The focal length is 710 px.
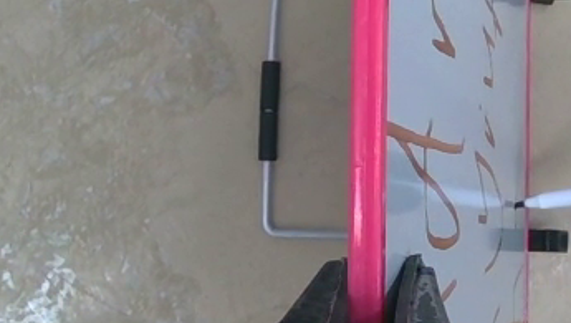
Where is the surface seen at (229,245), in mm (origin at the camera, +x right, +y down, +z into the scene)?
(-28, 45, 388)

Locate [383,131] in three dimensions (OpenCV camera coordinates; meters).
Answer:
(0.017, -0.005, 0.124)

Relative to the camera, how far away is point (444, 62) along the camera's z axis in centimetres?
17.4

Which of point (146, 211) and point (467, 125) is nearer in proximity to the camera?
point (467, 125)

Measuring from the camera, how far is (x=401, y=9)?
0.137m

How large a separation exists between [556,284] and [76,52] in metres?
0.299

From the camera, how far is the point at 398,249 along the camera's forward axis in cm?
13.2

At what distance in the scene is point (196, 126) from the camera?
38.9cm

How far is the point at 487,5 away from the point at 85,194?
0.230m

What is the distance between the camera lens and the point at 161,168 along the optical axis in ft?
1.268

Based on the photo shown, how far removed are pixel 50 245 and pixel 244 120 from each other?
0.375ft

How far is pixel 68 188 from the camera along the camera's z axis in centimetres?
38.0

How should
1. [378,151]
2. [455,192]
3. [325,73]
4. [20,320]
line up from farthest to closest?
[325,73], [20,320], [455,192], [378,151]

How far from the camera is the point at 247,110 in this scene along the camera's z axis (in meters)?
0.393

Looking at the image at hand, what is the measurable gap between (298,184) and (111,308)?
0.113 m

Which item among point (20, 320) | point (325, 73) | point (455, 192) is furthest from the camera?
point (325, 73)

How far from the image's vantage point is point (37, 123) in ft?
1.248

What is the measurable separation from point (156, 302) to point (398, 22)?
0.280 metres

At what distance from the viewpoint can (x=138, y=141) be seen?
0.385m

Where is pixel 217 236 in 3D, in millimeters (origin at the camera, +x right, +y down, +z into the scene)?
(-34, 39, 388)

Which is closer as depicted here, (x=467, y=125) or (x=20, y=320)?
(x=467, y=125)

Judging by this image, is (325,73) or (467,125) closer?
(467,125)

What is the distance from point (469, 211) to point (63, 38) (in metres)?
0.254
